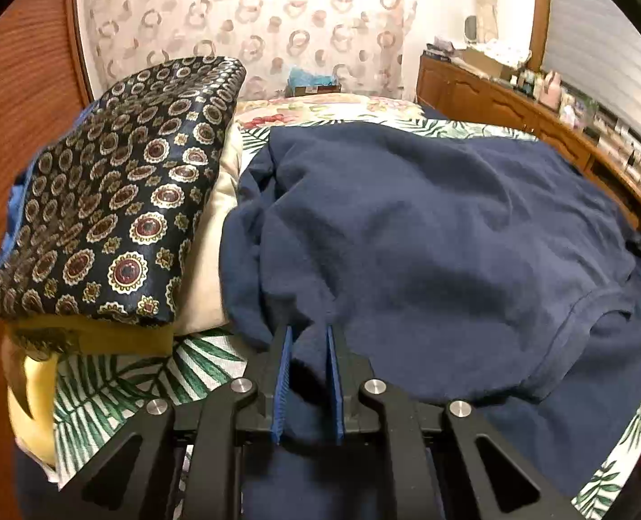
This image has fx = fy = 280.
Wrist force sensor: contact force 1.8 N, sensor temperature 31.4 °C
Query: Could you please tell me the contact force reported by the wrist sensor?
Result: 1.8 N
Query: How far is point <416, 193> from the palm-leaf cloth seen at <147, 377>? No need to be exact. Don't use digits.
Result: Eight inches.
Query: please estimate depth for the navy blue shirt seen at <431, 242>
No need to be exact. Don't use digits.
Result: Six inches.
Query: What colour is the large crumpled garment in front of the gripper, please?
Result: It is navy blue.
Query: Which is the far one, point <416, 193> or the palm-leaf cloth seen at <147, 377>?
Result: Point <416, 193>.
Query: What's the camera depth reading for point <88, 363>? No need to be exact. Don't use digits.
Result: Four inches.
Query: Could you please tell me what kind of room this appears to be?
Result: It appears to be a bedroom.
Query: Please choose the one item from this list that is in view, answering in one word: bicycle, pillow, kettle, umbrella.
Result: Pillow
